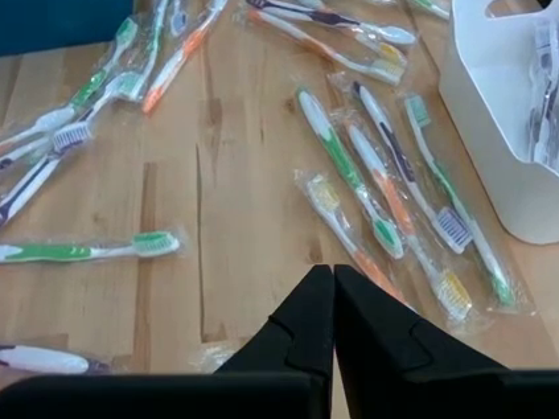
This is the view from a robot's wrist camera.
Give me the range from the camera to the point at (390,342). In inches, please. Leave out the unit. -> 2.6
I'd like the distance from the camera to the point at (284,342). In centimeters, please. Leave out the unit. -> 6.6
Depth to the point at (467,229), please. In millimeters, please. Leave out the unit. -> 291
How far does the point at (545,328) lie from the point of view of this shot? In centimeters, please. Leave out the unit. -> 26.2
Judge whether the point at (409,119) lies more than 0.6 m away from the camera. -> Nope
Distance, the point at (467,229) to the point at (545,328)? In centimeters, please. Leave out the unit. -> 7.8
